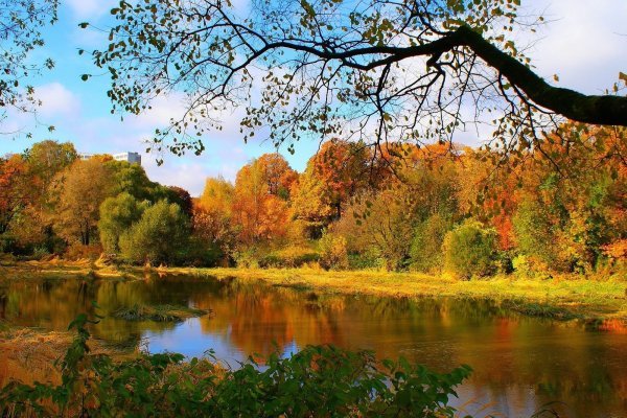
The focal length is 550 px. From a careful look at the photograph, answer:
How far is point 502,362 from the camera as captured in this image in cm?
1160

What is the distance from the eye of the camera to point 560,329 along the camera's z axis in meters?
15.3

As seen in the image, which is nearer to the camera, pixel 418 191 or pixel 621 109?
pixel 621 109

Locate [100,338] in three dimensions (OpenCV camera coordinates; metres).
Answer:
(-5.26, 3.19, 13.59)

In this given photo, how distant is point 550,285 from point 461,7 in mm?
20745

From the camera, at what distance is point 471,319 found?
56.1 feet

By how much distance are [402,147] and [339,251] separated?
2779 cm

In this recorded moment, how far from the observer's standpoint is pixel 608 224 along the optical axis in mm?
22156

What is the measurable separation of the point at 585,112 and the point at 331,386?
2.26 m

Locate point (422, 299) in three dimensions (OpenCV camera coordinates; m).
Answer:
(4.40, 3.64, 22.16)

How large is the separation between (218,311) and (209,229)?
75.4 ft

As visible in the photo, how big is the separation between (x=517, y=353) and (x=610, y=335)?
12.1ft

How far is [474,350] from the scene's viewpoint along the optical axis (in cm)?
1264

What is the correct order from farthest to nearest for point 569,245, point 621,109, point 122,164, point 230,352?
1. point 122,164
2. point 569,245
3. point 230,352
4. point 621,109

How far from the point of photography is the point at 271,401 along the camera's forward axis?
3.21 metres

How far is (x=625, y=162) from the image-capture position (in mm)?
4824

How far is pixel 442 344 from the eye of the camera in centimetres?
1326

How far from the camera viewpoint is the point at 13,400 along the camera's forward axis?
333 centimetres

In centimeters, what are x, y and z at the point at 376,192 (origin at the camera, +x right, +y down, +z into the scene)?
(85, -22, 742)

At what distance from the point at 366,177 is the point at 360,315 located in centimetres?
1224

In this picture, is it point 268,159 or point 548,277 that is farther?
point 268,159

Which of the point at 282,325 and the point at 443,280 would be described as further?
the point at 443,280

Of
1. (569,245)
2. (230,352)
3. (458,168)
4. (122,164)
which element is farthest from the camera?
(122,164)
